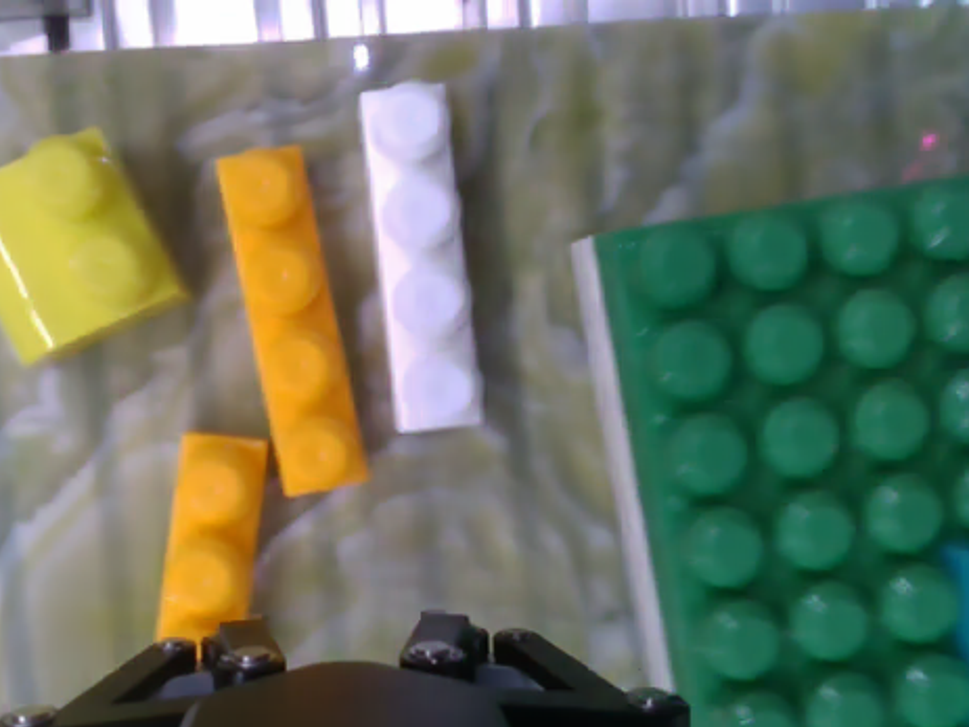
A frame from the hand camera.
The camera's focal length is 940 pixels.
The yellow-orange bar located at (262, 177) needs to end up where the square yellow brick located at (63, 248) is; how far left/right, up/down and forward/back should it go by the camera's axes?
a: right: 0.066 metres / down: 0.026 metres / back: 0.008 metres
b: right: 0.066 metres / up: 0.026 metres / back: 0.008 metres
c: left: 0.066 metres / up: 0.026 metres / back: 0.008 metres
d: left: 0.066 metres / down: 0.026 metres / back: 0.008 metres
d: left: 0.066 metres / down: 0.026 metres / back: 0.008 metres
When the square yellow brick located at (63, 248) is moved to the white four-stud bar located at (407, 122), is the motion up or down in the image?
a: down
b: up
b: up
Horizontally, relative to the white four-stud bar located at (407, 122), is the square yellow brick located at (63, 248) left or right in the picture?
a: left
b: right
a: left
Is the width of the white four-stud bar located at (407, 122) over 0.017 metres?
a: No
b: Yes
b: Yes
The yellow-orange bar located at (262, 177) narrower than 0.02 metres?
a: No
b: Yes
a: No
